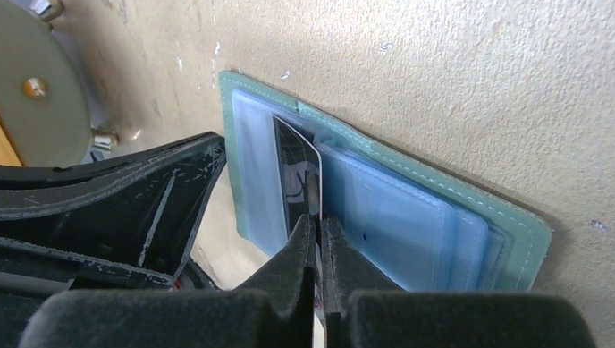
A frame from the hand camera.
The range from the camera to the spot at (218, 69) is 20 centimeters.
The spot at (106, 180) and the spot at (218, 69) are 8 centimeters apart.
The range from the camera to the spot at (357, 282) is 8 centimeters.
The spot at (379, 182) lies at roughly 13 centimeters from the camera.
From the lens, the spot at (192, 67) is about 23 centimeters away.
